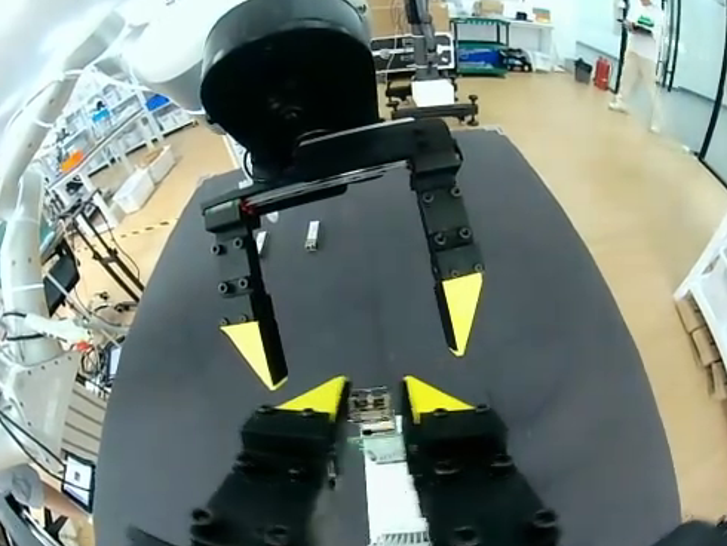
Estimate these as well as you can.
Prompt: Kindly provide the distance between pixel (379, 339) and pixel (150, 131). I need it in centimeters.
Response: 487.8 centimeters

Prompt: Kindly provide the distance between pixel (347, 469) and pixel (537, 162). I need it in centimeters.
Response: 206.6 centimeters

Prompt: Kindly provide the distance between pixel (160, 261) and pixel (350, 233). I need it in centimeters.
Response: 35.4 centimeters

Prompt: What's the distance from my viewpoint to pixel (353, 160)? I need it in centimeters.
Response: 14.1 centimeters

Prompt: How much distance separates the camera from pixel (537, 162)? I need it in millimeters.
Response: 1715 millimeters

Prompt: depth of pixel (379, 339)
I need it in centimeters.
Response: 32.3 centimeters

